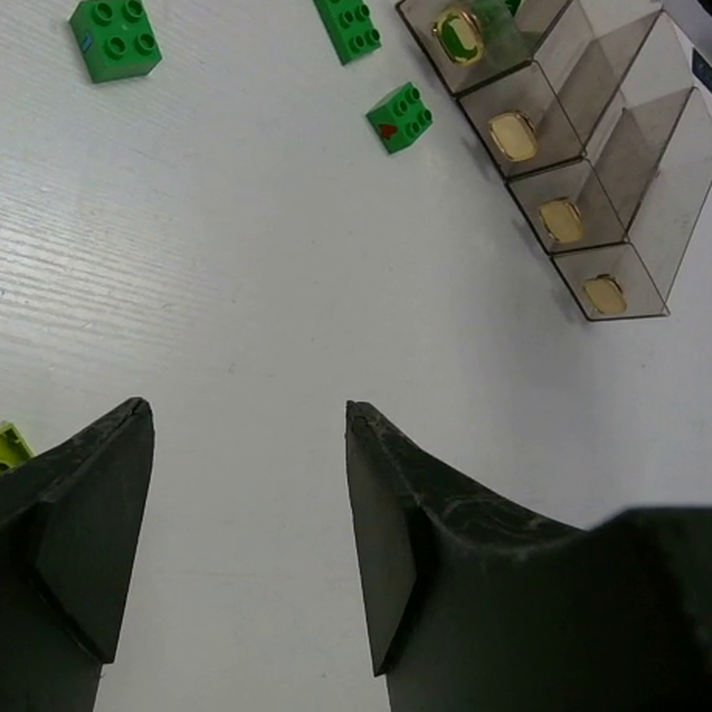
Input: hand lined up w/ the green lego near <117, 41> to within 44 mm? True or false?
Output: false
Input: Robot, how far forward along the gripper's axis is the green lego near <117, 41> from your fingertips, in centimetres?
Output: Roughly 21.0 cm.
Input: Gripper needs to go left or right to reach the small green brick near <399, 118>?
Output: Hmm, right.
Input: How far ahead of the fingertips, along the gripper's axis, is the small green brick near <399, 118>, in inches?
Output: The small green brick near <399, 118> is 11.0 in ahead.
